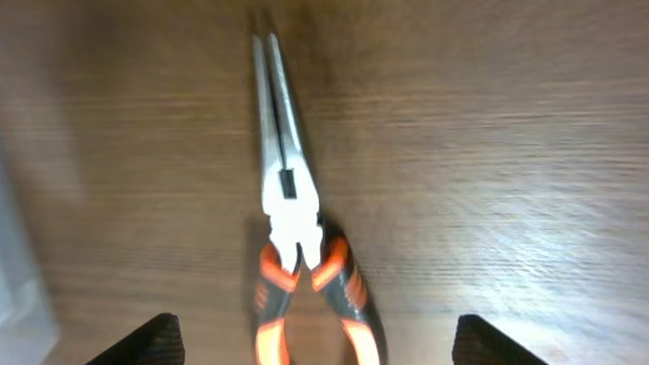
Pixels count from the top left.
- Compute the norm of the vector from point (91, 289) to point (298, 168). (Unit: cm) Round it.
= 13
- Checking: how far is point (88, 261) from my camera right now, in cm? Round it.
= 18
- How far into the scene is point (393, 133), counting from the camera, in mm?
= 136
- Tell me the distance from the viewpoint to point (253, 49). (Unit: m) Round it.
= 0.13
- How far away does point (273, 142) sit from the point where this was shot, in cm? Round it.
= 13
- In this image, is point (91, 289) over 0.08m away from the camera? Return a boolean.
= True
